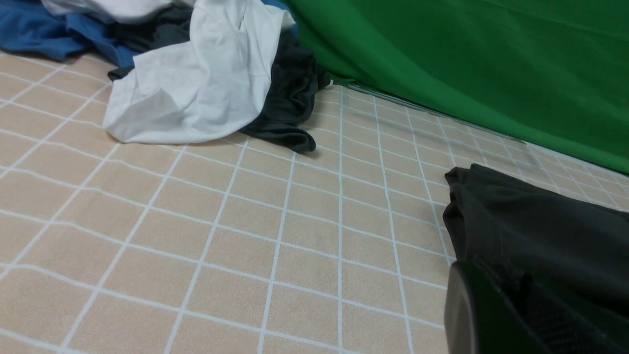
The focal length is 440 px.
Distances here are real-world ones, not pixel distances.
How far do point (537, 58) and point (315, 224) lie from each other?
458 mm

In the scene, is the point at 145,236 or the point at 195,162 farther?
the point at 195,162

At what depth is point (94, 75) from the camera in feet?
1.45

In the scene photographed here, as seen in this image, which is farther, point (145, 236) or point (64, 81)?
point (64, 81)

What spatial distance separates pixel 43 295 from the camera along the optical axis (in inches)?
9.28

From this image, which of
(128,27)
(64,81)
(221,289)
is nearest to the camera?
(221,289)

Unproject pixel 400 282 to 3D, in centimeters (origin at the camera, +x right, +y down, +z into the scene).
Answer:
(6.3, 7.5, 33.1)

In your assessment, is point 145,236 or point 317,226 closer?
point 145,236

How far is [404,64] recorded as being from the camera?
63.2 cm

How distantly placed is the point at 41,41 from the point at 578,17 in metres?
0.65

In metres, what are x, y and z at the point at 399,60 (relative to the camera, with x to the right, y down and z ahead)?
(0.118, -0.173, 0.630)

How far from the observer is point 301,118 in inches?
18.95

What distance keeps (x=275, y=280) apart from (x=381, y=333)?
0.08 meters

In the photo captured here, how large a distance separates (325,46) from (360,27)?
0.181 ft

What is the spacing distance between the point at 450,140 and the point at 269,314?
15.60 inches

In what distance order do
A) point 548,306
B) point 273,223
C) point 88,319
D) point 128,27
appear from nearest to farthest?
point 548,306
point 88,319
point 273,223
point 128,27

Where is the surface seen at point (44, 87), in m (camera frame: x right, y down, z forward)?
(-0.241, -0.084, 0.396)

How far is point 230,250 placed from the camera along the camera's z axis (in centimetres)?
30.4

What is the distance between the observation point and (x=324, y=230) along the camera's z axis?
0.35m

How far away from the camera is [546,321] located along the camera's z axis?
0.09 metres

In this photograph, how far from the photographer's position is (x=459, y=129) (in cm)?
62.9

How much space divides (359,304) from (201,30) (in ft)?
1.00

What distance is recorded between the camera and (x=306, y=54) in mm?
523
